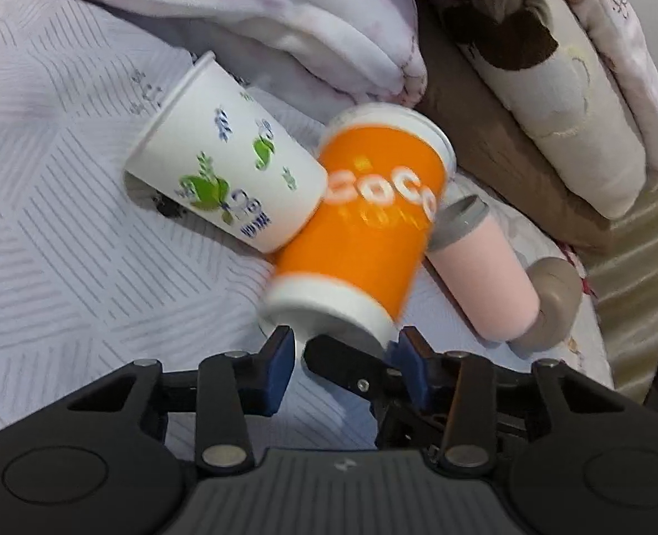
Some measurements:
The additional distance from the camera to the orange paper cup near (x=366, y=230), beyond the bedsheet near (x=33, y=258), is 5 cm.
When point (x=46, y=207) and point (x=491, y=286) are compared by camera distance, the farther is point (x=491, y=286).
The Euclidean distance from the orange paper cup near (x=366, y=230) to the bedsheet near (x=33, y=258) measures 14 cm.
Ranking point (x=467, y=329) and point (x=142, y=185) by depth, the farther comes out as point (x=467, y=329).
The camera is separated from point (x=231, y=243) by 20 cm.
